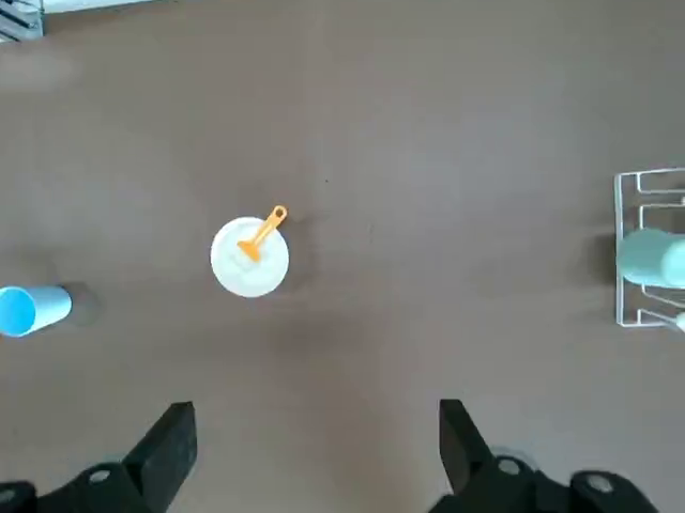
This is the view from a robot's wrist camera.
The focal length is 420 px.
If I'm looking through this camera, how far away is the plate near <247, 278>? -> 64.2 cm
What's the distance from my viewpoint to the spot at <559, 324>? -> 63.2 cm
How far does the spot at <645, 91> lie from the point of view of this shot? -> 58.5 cm
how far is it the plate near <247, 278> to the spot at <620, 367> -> 58.9 cm
